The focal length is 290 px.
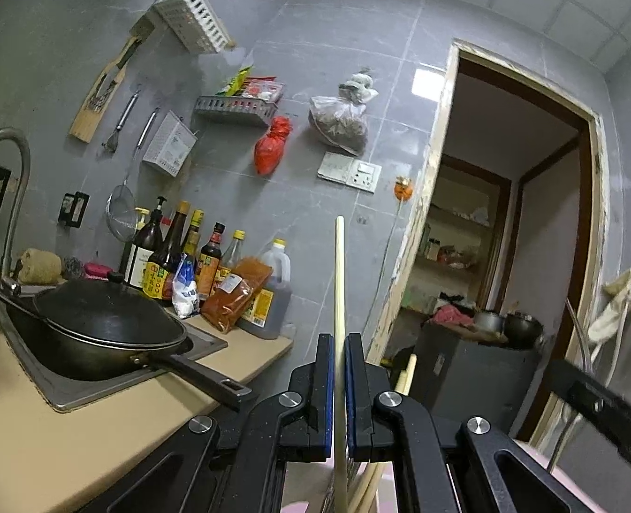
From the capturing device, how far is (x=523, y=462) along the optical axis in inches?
1.62

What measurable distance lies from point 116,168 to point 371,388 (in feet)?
2.622

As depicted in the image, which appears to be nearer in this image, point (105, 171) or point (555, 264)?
point (105, 171)

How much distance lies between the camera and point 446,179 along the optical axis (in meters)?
2.072

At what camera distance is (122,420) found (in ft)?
0.695

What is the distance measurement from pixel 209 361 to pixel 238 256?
402 millimetres

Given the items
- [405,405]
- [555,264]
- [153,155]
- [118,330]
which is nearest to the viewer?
[405,405]

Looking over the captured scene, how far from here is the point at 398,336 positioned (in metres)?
1.985

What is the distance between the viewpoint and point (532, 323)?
1050 mm

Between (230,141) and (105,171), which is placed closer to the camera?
(105,171)

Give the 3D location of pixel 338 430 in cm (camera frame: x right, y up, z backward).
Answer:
(0.8, -6.6, -9.5)

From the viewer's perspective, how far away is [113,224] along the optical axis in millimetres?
625

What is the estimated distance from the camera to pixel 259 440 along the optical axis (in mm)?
60

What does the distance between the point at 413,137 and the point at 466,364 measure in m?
0.907

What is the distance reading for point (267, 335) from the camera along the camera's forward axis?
2.328 feet

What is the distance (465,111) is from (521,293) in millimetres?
1236

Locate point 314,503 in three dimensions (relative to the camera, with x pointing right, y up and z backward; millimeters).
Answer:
(-3, -121, -104)

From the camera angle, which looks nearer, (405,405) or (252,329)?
(405,405)

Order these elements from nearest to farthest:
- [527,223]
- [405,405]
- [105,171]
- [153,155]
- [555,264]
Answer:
[405,405] < [105,171] < [153,155] < [555,264] < [527,223]

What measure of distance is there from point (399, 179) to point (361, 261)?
25.8 centimetres

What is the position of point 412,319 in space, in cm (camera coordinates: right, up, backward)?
(70.7, -45.8, -198.6)

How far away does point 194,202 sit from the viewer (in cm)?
87.6

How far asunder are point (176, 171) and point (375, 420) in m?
0.869
